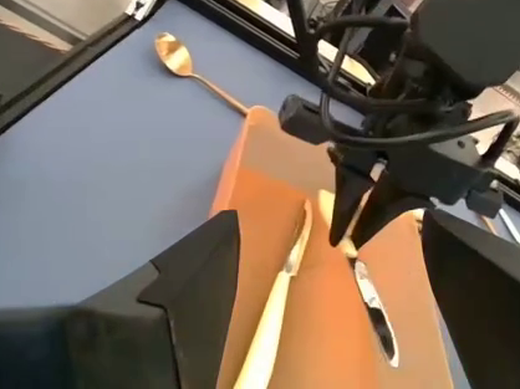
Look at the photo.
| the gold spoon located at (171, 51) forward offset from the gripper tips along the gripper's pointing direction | 15 inches |
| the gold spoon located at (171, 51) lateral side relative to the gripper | left |
